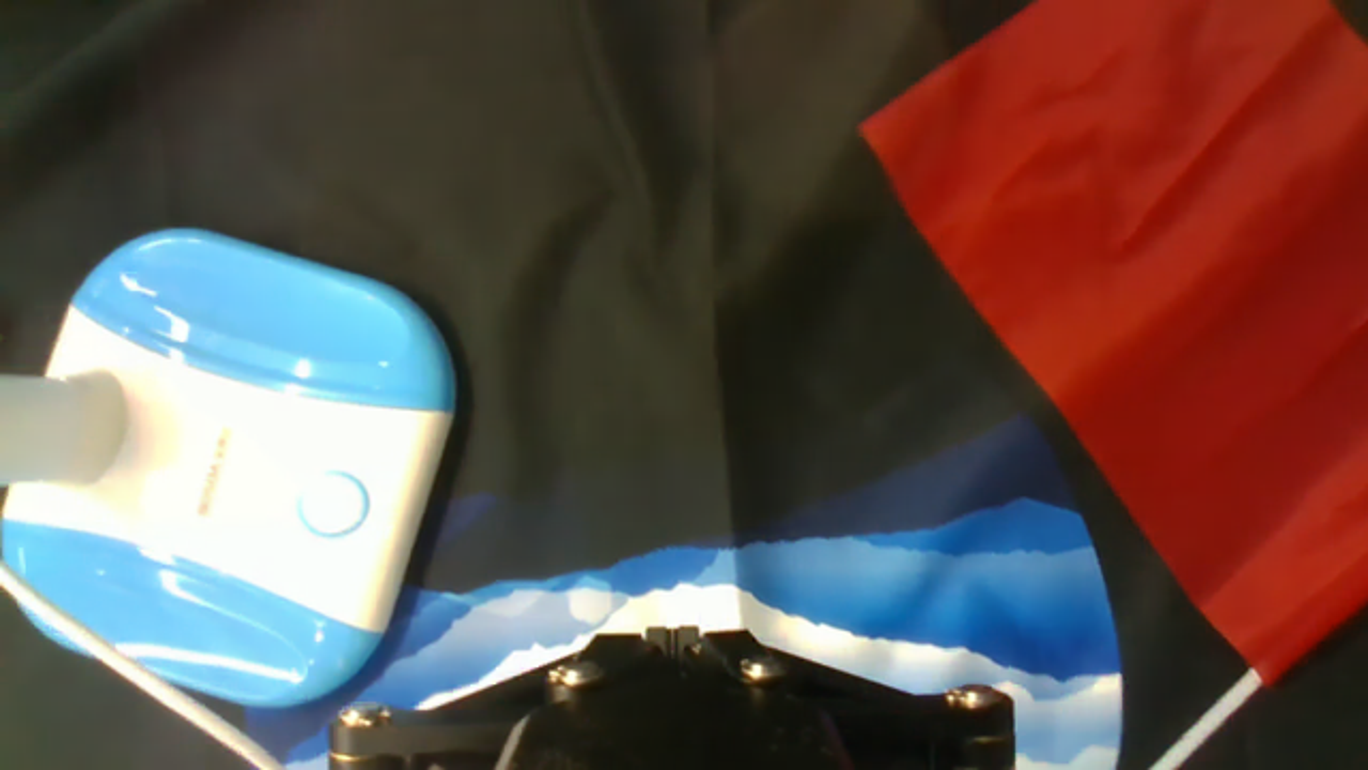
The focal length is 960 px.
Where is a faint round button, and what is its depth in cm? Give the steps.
Pixel: (334, 501)
Edges: (302, 519), (365, 488)
Apparent size = sqrt((365 - 302)**2 + (519 - 488)**2) = 70 px
Actual size ~ 2.6 cm
Depth = focal length * actual size / apparent size = 960 * 2.6 / 70 = 35.7 cm
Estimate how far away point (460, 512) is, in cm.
39.6
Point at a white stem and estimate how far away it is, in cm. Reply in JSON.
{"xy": [1219, 715], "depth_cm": 39.3}
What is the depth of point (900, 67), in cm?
40.4
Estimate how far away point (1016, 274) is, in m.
0.400
